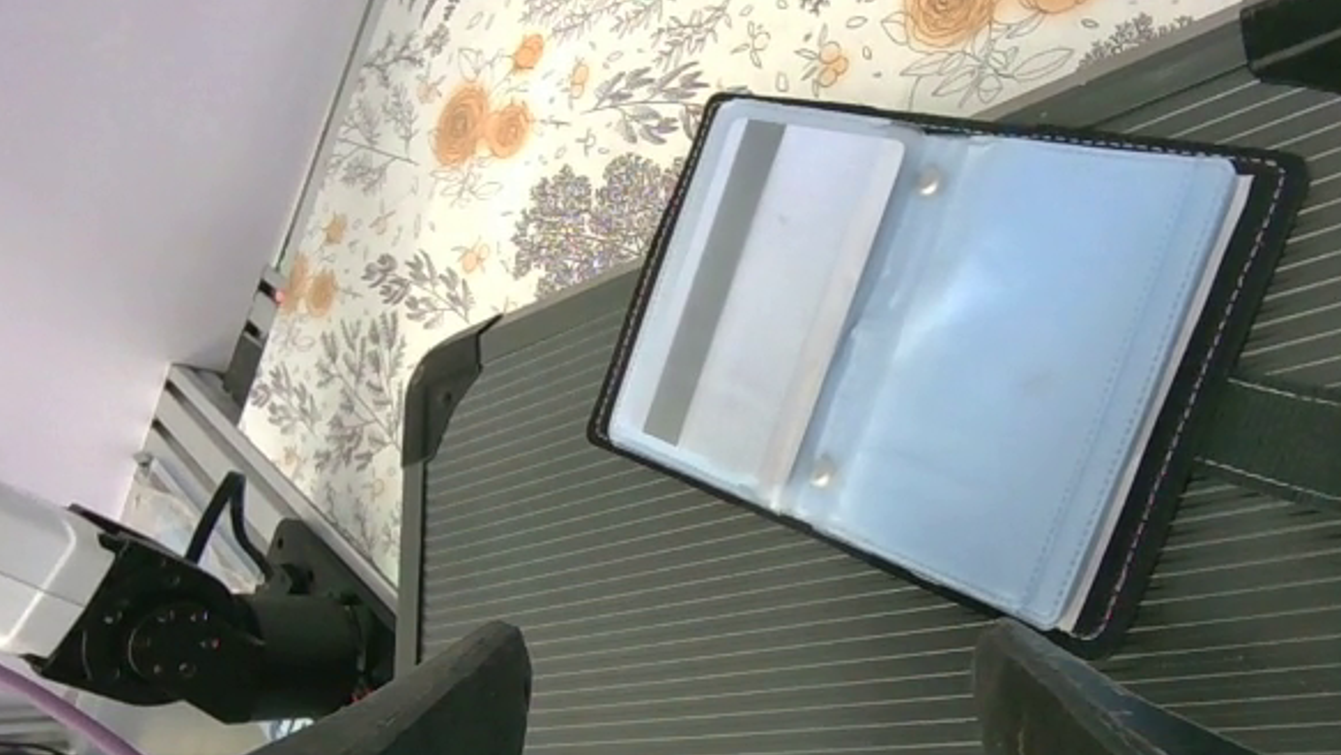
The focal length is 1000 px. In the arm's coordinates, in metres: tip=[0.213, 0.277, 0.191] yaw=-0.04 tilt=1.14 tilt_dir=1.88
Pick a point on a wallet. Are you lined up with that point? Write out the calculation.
Wallet: at (944, 307)
Going straight down, the gripper lands at: (975, 648)
Error right in the image ≈ -0.001 m
Error up in the image ≈ 0.074 m
Image right, in the arm's axes = (cos(yaw), sin(yaw)) = (cos(-0.04), sin(-0.04)) = (0.999, -0.040)
Image up, in the arm's axes = (-sin(yaw), cos(yaw)) = (0.040, 0.999)
Move = error right × image right + error up × image up = -0.001 × (0.999, -0.040) + 0.074 × (0.040, 0.999) = (0.002, 0.074) m
New position = tip + move = (0.213, 0.277) + (0.002, 0.074) = (0.215, 0.351) m
Distance to move = √(0.002² + 0.074²) = 0.074 m
Lined up (within 0.02 m)? 0.074 ≥ 0.02, so no
